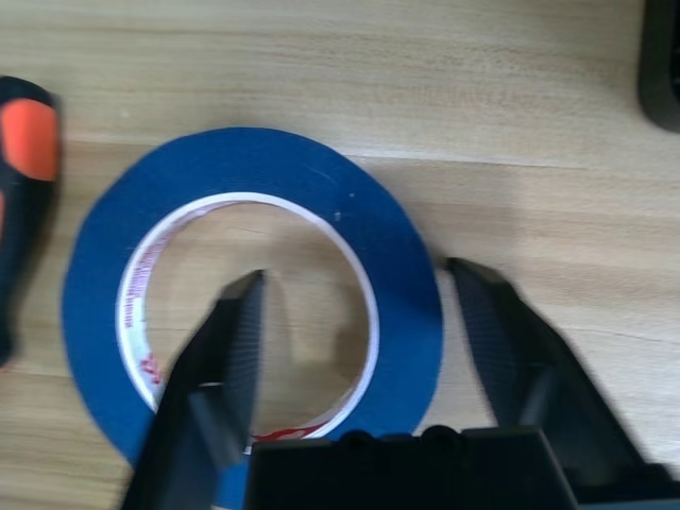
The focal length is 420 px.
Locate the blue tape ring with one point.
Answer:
(404, 256)

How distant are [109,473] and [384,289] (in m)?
0.13

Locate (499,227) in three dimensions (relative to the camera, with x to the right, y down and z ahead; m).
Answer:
(0.053, -0.008, 0.133)

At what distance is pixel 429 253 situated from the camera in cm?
13.7

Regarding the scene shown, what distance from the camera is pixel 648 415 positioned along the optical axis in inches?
5.38

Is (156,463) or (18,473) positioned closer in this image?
(156,463)

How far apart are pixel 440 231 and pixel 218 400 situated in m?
0.09

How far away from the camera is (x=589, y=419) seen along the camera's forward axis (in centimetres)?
7.2

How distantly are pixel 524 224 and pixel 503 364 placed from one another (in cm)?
5.7

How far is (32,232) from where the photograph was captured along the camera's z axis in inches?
5.67

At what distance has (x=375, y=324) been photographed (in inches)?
5.41

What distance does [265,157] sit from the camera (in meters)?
0.14

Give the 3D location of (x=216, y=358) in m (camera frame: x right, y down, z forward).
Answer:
(-0.024, 0.021, 0.083)

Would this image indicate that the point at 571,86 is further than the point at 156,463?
Yes

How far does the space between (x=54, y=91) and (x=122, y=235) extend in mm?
55

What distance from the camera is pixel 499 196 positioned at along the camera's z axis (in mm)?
132

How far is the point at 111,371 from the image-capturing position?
146 mm
